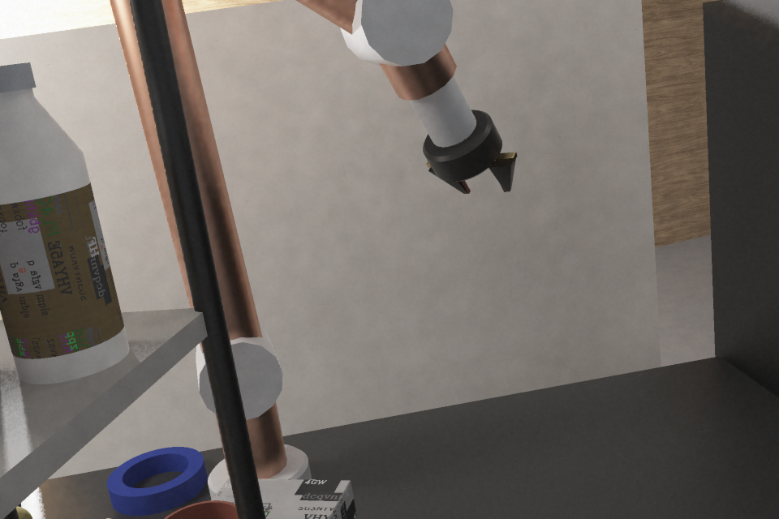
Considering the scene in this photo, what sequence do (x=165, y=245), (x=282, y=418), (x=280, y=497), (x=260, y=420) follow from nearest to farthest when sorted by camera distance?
(x=280, y=497) < (x=260, y=420) < (x=165, y=245) < (x=282, y=418)

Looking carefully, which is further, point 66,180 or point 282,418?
point 282,418

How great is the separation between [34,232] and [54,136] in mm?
52

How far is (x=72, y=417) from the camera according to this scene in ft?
1.316

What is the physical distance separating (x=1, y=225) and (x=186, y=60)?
1.270ft

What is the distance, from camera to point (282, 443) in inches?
35.50

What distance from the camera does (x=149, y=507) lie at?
0.908m

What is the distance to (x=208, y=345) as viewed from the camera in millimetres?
544

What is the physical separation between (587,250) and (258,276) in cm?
50.6

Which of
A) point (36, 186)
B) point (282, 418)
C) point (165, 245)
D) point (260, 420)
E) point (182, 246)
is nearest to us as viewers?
point (36, 186)

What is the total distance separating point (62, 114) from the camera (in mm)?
1140

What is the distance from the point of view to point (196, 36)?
1.137 meters

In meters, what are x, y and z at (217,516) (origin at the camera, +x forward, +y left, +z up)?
(0.737, 0.153, -0.229)

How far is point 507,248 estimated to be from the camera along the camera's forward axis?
1270 mm

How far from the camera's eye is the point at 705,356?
8.653 feet

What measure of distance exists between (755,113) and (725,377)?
33.2 centimetres

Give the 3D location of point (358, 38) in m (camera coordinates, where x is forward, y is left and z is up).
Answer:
(0.750, 0.028, 0.200)

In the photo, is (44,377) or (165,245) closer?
(44,377)

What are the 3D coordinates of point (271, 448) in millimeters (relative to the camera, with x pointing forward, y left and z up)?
(879, 125, -200)

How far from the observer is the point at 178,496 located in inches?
36.15

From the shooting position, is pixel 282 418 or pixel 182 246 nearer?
pixel 182 246

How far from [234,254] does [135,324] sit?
300 millimetres

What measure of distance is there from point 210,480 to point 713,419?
566mm
